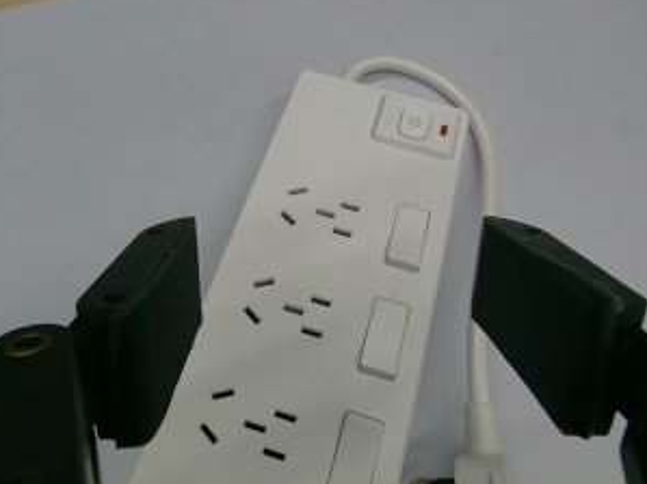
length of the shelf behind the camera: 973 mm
Please tell me the depth of the point at (431, 381) as seen from the camera. Give it in centimetres. -> roughly 19.5 centimeters
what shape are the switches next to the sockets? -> they're rectangular.
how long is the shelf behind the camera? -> the shelf is 973 mm long.
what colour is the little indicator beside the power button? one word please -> red
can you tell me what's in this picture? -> a white power strip with sockets, switches and a cord lies on a pale surface between two dark gripper fingers.
